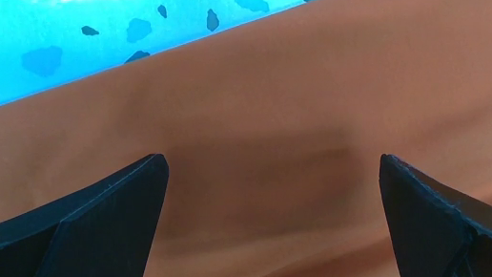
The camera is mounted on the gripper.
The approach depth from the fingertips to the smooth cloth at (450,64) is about 47 mm.
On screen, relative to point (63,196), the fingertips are higher.
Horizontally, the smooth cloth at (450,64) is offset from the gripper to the right.
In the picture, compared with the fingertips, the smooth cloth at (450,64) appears higher.
